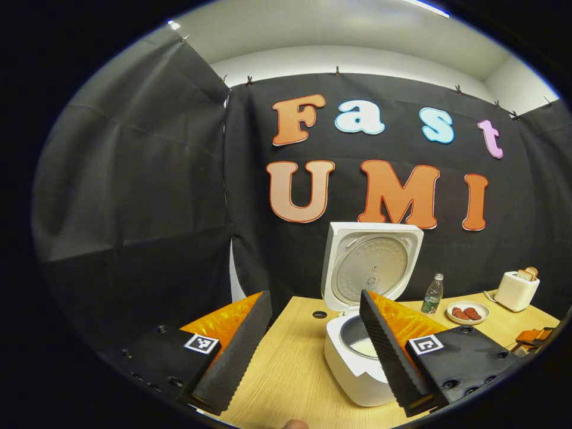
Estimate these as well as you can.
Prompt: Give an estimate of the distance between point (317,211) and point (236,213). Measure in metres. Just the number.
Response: 0.433

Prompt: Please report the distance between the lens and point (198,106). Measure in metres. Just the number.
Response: 0.706

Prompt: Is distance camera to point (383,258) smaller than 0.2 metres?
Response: No.

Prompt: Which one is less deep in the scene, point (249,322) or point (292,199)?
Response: point (249,322)

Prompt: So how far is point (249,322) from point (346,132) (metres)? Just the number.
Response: 0.894

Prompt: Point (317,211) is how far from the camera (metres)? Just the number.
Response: 0.839

